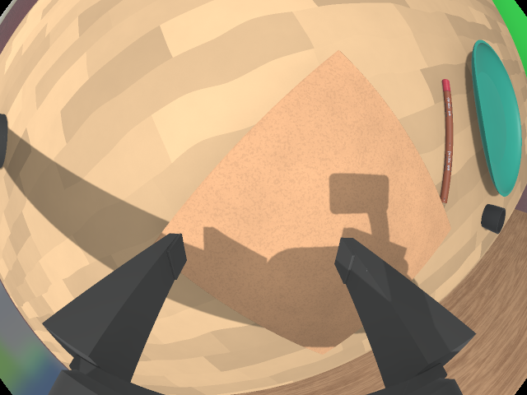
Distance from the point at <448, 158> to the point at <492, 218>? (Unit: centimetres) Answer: 16.0
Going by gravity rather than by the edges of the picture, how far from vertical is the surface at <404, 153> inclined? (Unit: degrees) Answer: 90
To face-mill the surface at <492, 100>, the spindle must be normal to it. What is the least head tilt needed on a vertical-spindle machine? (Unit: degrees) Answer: 0
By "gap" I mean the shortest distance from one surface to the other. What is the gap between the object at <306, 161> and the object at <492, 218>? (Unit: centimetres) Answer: 13.6
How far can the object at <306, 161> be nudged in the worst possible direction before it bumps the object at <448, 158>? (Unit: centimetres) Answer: 0.4
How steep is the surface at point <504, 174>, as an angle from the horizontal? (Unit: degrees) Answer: 25
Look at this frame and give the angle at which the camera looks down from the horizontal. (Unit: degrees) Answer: 78
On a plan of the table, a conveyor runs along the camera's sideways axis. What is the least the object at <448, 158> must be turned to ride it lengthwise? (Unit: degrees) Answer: 87
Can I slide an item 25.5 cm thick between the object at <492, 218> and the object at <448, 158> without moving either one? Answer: No
